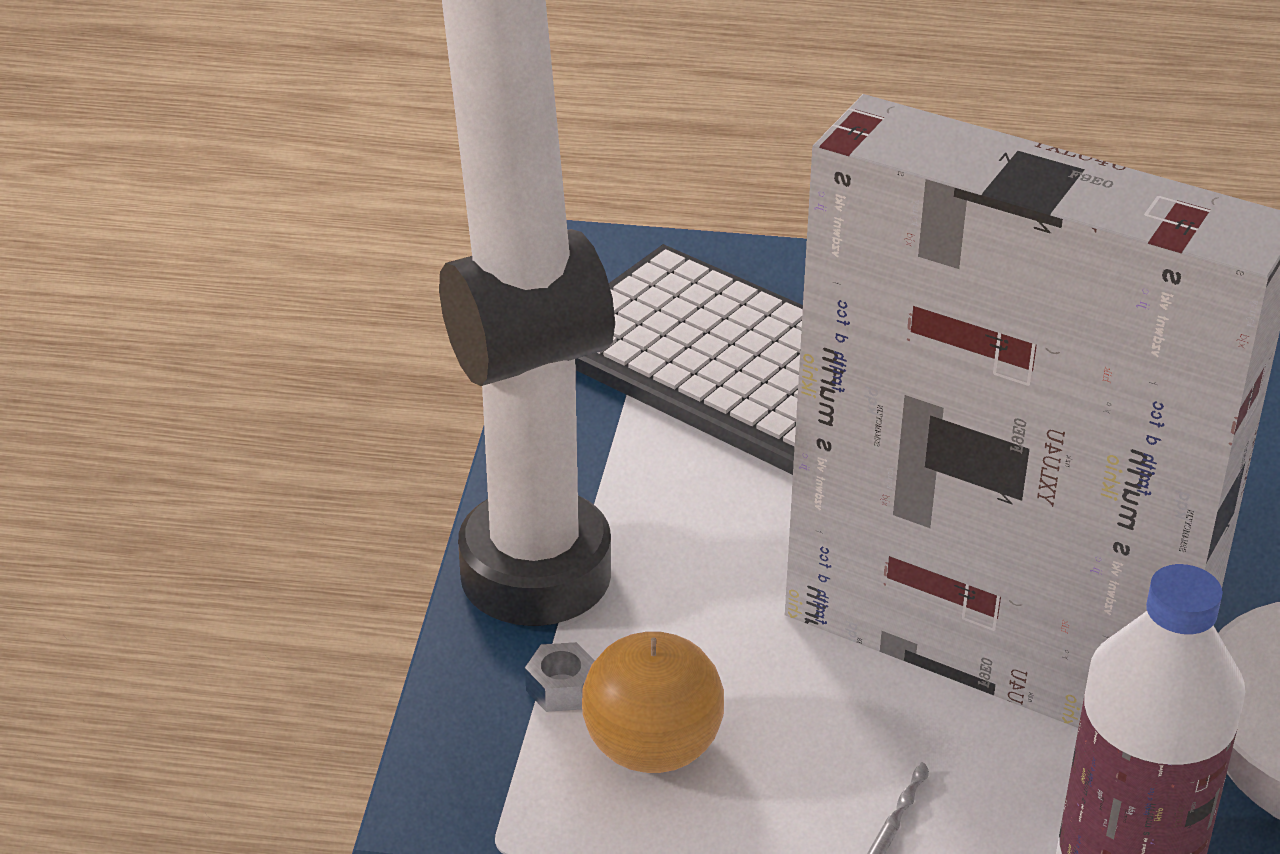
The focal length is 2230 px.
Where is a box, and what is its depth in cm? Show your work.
Location: (1015, 396)
Opposite edges: (799, 363), (1244, 487)
Apparent size = √((1244 − 799)² + (487 − 363)²) = 462 px
True size ≈ 21.8 cm
Depth = focal length × true size ÷ apparent size = 2230 × 21.8 ÷ 462 = 105.2 cm
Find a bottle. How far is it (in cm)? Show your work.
Location: (1155, 727)
Opposite edges: (1083, 702), (1236, 729)
Apparent size = √((1236 − 1083)² + (729 − 702)²) = 155 px
True size ≈ 6.6 cm
Depth = focal length × true size ÷ apparent size = 2230 × 6.6 ÷ 155 = 95.0 cm
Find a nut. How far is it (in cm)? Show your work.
Location: (554, 665)
Opposite edges: (558, 643), (562, 710)
Apparent size = √((562 − 558)² + (710 − 643)²) = 67 px
True size ≈ 3.6 cm
Depth = focal length × true size ÷ apparent size = 2230 × 3.6 ÷ 67 = 119.8 cm
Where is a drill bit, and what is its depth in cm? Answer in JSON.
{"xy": [896, 815], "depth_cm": 107.5}
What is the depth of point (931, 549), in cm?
111.1
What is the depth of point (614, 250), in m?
1.468
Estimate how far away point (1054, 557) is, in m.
1.073
